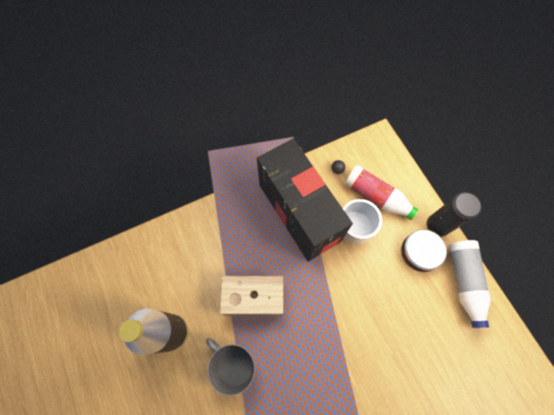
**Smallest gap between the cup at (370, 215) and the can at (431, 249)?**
63 millimeters

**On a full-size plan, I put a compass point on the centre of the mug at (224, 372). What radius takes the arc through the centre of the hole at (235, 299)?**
119 millimeters

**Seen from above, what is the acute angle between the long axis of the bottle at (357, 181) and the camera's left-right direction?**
36°

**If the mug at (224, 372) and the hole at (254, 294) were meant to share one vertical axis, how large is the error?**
132 millimeters

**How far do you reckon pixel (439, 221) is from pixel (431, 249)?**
59 millimeters

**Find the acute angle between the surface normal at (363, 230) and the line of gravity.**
0°

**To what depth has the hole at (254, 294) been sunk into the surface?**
26 millimeters

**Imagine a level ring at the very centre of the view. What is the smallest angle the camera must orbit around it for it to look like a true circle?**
20°

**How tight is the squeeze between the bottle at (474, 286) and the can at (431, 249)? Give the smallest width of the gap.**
11 millimeters

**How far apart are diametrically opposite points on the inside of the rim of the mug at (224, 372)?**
79 millimeters

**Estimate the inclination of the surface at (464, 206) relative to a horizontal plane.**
0°

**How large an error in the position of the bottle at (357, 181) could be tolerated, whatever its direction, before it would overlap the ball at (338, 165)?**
19 millimeters

